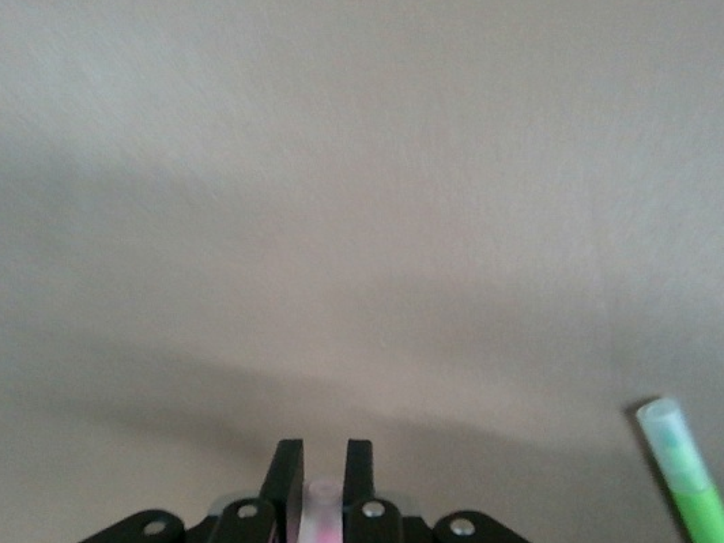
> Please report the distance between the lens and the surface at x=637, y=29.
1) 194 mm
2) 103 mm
1)
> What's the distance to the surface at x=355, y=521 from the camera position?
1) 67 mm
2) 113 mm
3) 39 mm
2)
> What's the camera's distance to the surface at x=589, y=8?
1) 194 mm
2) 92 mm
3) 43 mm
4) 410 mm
1)
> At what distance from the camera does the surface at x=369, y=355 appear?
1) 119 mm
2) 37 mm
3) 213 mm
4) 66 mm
3)
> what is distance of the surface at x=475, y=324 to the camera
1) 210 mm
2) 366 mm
1)
